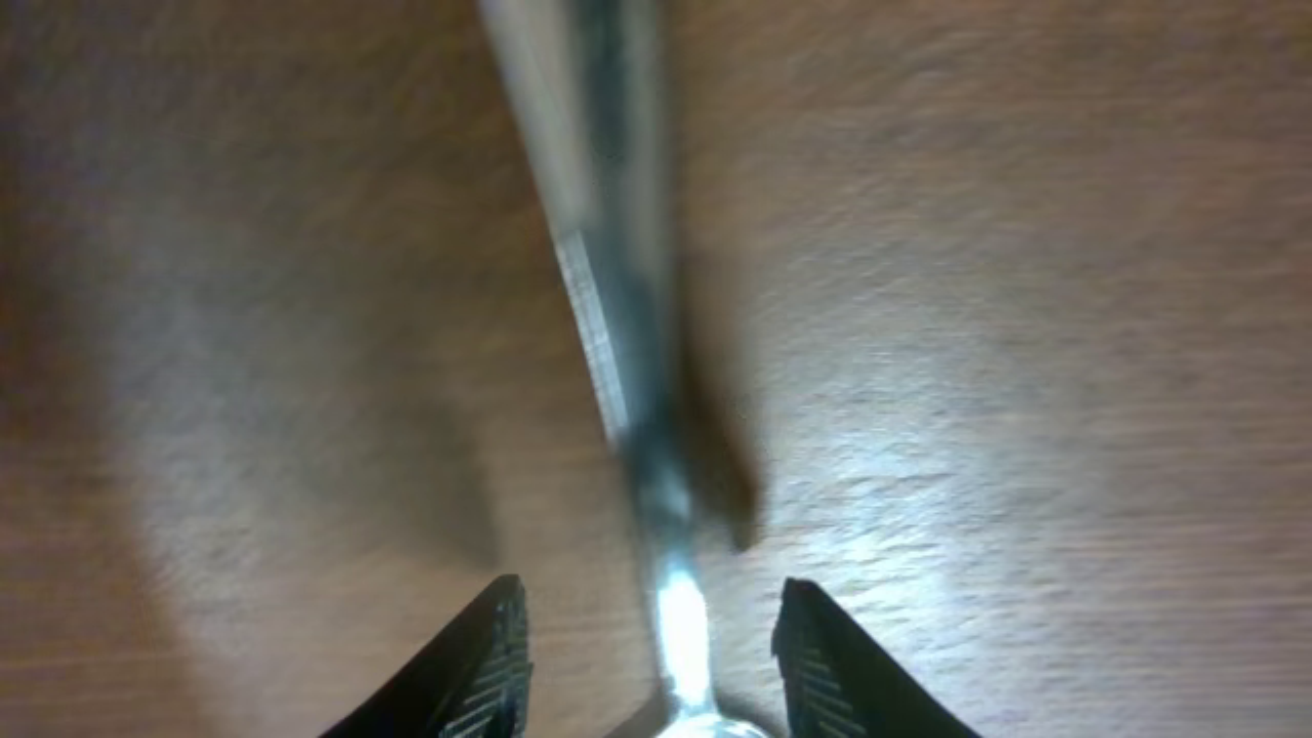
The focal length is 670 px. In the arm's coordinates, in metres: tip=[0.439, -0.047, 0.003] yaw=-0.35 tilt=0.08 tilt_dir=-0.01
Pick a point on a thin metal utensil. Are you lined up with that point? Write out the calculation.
Thin metal utensil: pixel (577, 44)
Going straight down, the gripper lands at: (644, 564)
Gap right in the image ≈ -0.007 m
Gap up in the image ≈ 0.073 m
Image right, in the arm's axes = (cos(yaw), sin(yaw)) = (cos(-0.35), sin(-0.35)) = (0.939, -0.343)
Image up, in the arm's axes = (-sin(yaw), cos(yaw)) = (0.343, 0.939)
Move = gap right * image right + gap up * image up = -0.007 * (0.939, -0.343) + 0.073 * (0.343, 0.939) = (0.018, 0.071) m
Target = tip + move = (0.439, -0.047) + (0.018, 0.071) = (0.457, 0.024) m
Length of the move = sqrt(0.018^2 + 0.071^2) = 0.073 m
Lined up (within 0.02 m)? 0.073 >= 0.02, so no
